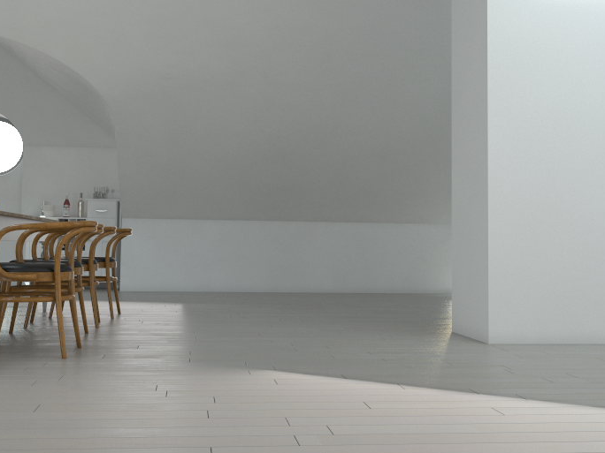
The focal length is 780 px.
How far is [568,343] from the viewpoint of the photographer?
5.16m

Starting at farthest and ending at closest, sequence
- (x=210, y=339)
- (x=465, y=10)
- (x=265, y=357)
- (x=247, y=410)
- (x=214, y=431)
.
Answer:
(x=465, y=10) > (x=210, y=339) > (x=265, y=357) > (x=247, y=410) > (x=214, y=431)

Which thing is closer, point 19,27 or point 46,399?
point 46,399

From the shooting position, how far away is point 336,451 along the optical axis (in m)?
2.38

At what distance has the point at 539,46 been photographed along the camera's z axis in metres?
5.17

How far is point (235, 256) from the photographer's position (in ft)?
32.6

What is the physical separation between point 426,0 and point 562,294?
11.5ft

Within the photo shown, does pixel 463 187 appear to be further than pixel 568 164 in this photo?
Yes

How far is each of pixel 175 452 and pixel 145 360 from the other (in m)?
1.82

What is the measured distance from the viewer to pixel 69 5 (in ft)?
23.6

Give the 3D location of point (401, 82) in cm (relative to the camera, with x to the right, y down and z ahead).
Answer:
(105, -153, 829)

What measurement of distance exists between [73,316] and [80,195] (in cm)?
587

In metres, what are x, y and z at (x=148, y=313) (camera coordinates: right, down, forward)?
(-1.33, 0.75, 6.74)

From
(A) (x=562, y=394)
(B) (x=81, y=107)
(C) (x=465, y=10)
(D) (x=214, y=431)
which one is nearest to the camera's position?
(D) (x=214, y=431)

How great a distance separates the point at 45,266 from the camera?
4150 millimetres

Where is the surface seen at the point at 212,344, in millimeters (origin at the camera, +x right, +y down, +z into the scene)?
(-546, 718, 4783)

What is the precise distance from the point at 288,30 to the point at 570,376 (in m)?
4.81

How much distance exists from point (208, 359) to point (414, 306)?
4.20m

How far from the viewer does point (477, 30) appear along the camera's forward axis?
531cm

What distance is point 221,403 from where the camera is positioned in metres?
3.06

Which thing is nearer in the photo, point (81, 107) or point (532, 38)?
point (532, 38)

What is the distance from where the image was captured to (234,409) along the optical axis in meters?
2.95

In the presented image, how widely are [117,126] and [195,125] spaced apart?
857 mm
